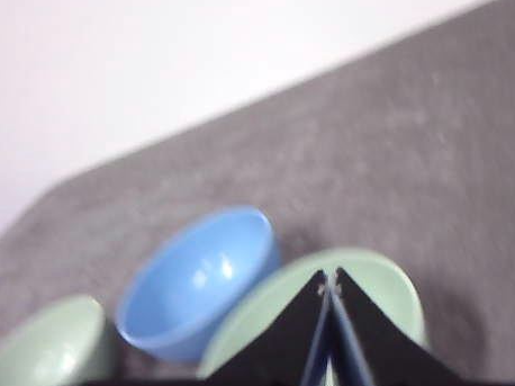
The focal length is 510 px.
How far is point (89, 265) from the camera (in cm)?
64.4
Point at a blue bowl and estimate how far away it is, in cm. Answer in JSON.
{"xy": [199, 281], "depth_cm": 46.0}
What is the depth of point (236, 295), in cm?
35.3
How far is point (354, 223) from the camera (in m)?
0.441
